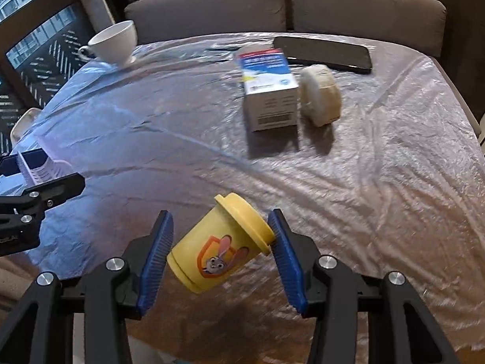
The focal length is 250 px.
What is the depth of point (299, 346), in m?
0.121
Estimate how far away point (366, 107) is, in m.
0.229
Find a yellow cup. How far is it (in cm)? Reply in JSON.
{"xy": [232, 234], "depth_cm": 10.8}
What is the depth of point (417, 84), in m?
0.237
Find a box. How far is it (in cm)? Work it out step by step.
Pixel: (269, 82)
Edges: (244, 92), (297, 84)
Span in the image = sqrt((297 - 244)**2 + (92 - 84)**2) = 54 px
True span ~ 4.7 cm
Distance = focal length * true span / span in the image = 250 * 4.7 / 54 = 21.8 cm
